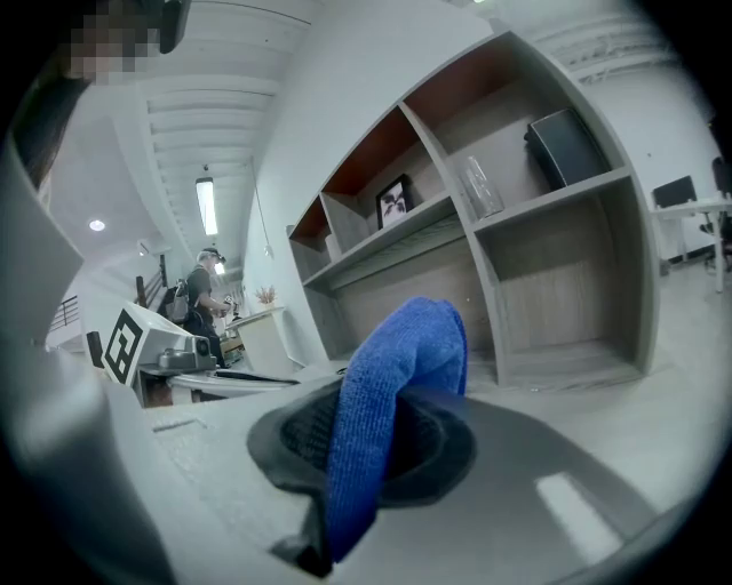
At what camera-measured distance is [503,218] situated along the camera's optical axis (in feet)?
0.62

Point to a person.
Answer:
(206, 290)

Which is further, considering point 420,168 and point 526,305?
point 420,168

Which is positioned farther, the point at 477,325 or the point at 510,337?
the point at 477,325

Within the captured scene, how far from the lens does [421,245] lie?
0.41 m

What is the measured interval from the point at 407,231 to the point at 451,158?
0.660 ft

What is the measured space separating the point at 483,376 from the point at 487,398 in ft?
0.21

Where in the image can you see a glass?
[482,186]

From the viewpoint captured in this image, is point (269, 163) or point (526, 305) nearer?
point (526, 305)

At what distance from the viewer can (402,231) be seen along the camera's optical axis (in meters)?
0.36

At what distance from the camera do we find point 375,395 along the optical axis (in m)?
0.07

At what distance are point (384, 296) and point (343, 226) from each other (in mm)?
259

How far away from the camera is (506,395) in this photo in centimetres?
21.2

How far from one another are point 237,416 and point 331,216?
491 millimetres

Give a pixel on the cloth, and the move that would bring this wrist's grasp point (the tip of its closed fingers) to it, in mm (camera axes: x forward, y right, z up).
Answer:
[394,376], offset (-32, 20, 13)

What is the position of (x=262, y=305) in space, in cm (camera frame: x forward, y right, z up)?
(156.4, -104.0, -15.0)

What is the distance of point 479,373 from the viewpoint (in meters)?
0.30

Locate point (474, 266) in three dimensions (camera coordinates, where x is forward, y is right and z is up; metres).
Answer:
(0.352, 0.243, 0.054)

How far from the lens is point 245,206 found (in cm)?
210.2

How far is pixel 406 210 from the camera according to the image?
15.15 inches
